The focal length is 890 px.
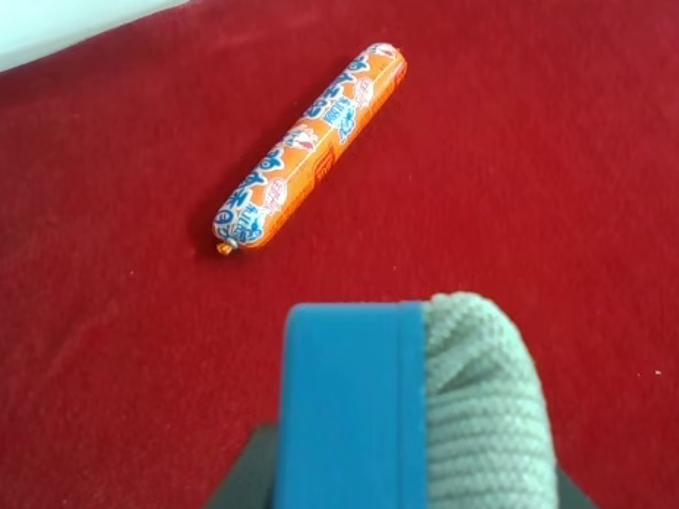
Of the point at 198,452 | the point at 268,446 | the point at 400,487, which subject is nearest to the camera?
the point at 400,487

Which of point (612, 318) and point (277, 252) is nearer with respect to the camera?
point (277, 252)

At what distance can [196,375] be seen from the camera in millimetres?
402

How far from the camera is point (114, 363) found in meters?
0.388

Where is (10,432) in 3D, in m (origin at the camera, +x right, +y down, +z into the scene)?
(-0.130, 0.071, 0.359)

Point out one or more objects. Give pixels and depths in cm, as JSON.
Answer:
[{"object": "sausage", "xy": [313, 148], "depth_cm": 45.6}]

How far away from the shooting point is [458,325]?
3.53 inches

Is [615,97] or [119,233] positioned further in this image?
[615,97]

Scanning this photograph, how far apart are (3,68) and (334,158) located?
16.8 centimetres

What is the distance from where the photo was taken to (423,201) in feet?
1.653

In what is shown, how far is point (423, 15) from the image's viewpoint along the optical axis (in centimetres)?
57.2

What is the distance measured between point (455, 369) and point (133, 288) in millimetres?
336

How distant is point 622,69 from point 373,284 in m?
0.289

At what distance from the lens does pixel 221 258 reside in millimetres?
433

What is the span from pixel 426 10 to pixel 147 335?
0.295 m

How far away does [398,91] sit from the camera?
20.99 inches

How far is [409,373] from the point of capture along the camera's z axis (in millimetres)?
86

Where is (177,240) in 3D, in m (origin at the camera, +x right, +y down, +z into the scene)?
(-0.077, -0.007, 0.427)
